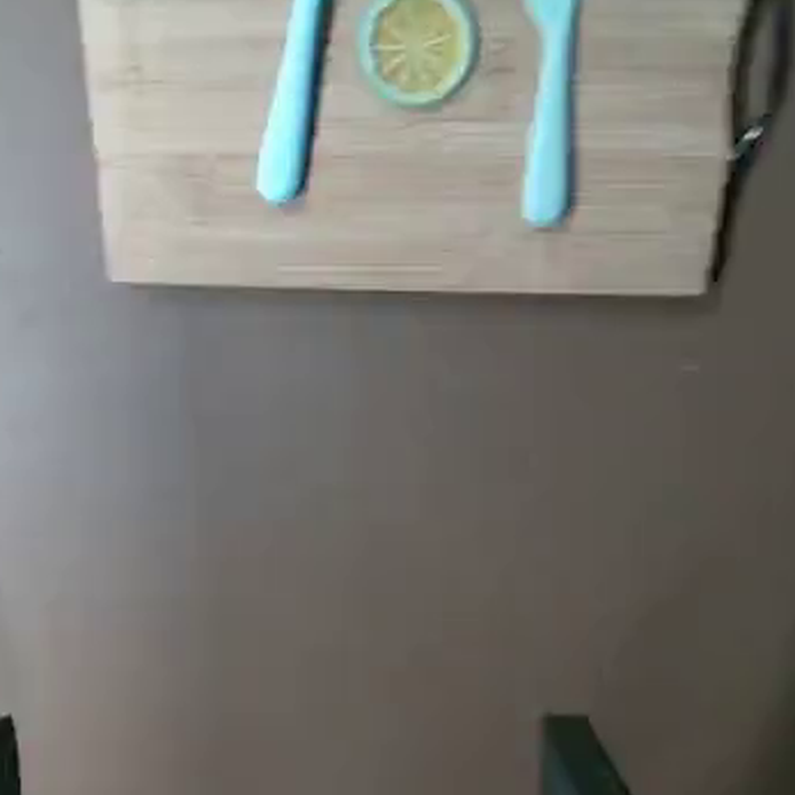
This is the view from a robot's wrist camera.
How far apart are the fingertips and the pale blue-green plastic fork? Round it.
roughly 38 cm
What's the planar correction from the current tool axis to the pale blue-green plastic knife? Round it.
12 cm right; 21 cm up
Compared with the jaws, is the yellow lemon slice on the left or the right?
right
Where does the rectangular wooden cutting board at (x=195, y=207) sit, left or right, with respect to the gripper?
left
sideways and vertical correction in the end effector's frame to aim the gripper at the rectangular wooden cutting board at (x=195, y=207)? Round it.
7 cm left; 13 cm up
